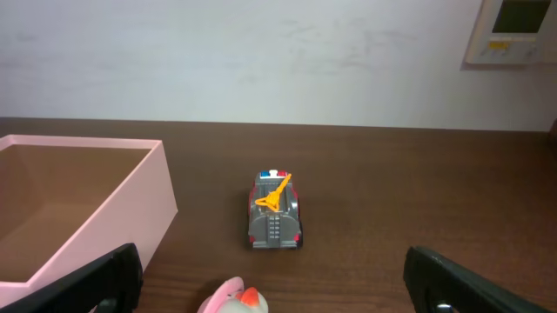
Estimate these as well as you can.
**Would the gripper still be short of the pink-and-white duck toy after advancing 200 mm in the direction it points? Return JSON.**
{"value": false}

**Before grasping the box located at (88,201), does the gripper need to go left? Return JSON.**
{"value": true}

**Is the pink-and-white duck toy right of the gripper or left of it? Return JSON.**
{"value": "left"}

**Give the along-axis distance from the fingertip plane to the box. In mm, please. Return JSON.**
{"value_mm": 235}

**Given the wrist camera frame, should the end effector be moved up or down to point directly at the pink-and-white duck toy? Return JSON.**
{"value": "down"}

